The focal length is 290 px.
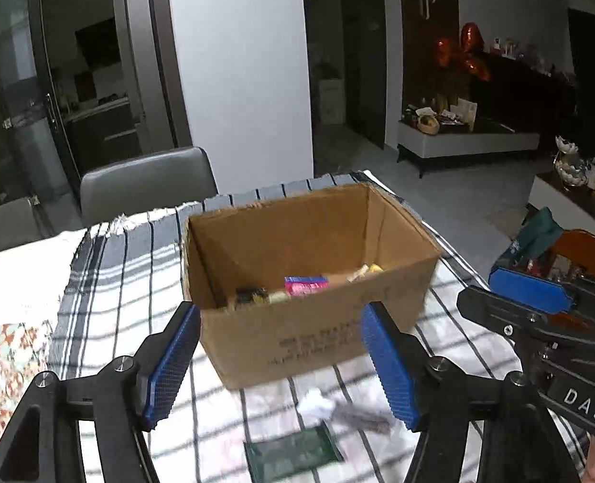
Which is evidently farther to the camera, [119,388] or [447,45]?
[447,45]

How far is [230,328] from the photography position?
0.222m

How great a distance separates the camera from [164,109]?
1.212 metres

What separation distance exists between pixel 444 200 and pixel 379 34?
65.10 inches

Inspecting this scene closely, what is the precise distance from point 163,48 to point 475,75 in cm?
233.3

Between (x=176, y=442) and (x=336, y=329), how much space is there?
216mm

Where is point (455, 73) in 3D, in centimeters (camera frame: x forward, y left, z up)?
(205.2, -144.9, 148.3)

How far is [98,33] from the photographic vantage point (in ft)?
6.827

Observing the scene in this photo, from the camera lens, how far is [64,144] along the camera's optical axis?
1116 millimetres

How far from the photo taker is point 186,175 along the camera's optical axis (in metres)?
0.665

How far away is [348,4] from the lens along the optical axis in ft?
7.964

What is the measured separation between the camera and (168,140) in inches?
52.09

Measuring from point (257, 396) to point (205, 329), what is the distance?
0.449 feet

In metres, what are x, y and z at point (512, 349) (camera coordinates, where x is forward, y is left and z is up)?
(0.304, -0.296, -0.150)

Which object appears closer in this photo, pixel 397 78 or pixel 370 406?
pixel 370 406

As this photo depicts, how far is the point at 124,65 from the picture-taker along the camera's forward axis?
113.2cm

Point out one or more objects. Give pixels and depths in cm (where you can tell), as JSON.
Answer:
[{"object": "pink packet", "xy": [306, 286]}, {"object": "dark green packet", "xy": [292, 456], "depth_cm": 23.3}, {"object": "open cardboard box", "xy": [313, 336], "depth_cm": 26.3}, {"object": "dark wrapped bar", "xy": [359, 415], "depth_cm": 27.3}, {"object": "yellowish snack", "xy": [366, 272]}, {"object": "checked cloth", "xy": [117, 288], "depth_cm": 43.4}]

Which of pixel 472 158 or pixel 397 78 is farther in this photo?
pixel 472 158
